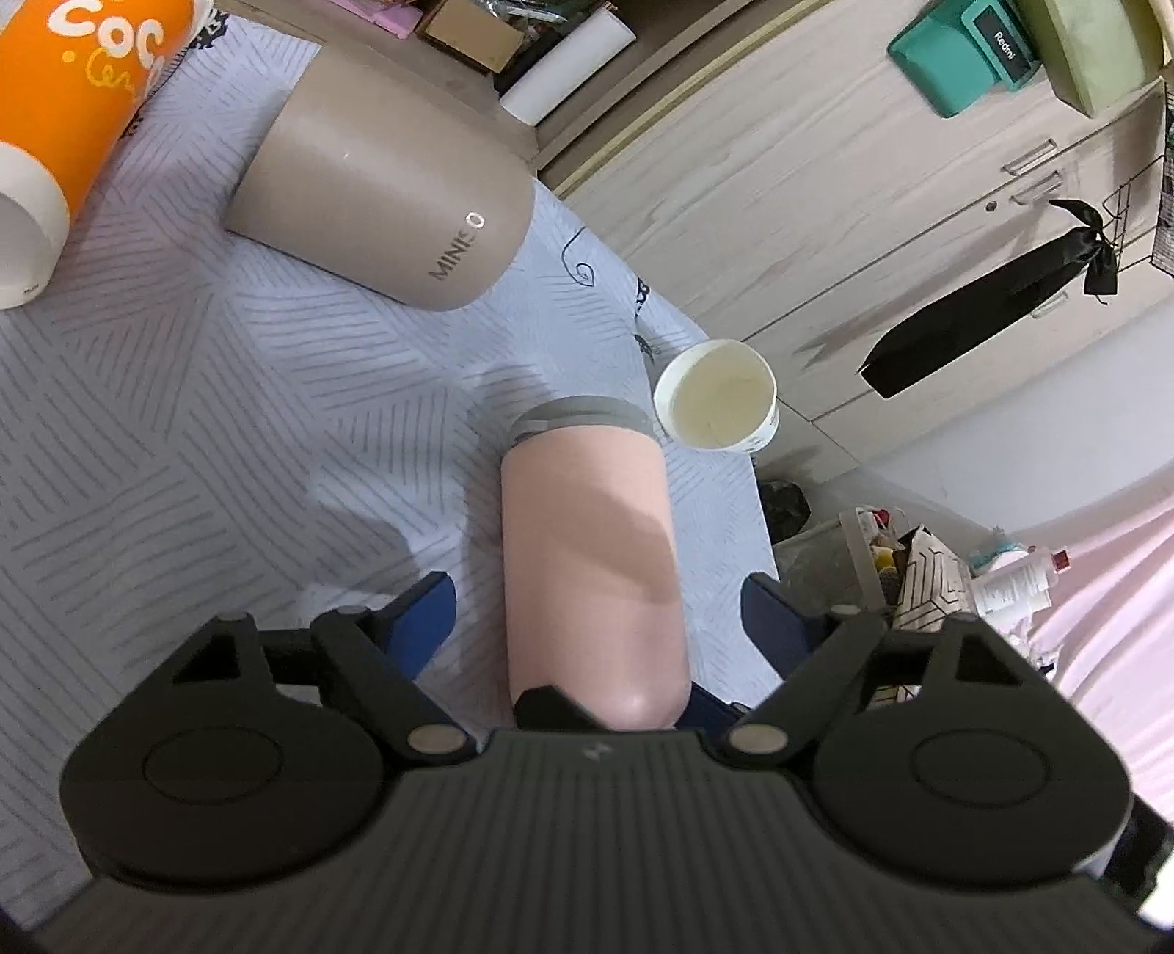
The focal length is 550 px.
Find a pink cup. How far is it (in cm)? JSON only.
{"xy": [591, 579], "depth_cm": 16.3}
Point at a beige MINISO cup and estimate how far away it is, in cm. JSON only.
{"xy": [382, 191], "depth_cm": 15.1}
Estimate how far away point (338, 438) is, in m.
0.168
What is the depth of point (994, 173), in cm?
52.4
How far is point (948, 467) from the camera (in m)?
1.189
